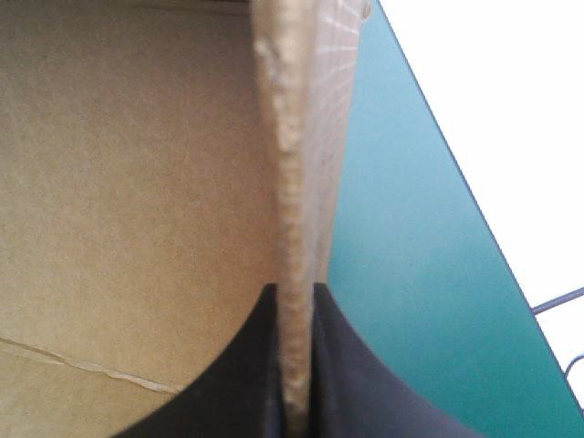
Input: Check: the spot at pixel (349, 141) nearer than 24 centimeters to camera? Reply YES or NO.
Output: NO.
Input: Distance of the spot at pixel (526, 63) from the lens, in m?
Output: 0.315 meters.
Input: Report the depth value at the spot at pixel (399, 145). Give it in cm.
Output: 31.0 centimeters.
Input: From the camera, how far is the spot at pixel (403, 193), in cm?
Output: 30.9 centimeters.
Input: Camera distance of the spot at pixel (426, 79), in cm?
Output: 31.4 centimeters.
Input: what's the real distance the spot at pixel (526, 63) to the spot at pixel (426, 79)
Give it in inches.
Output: 2.7 inches.
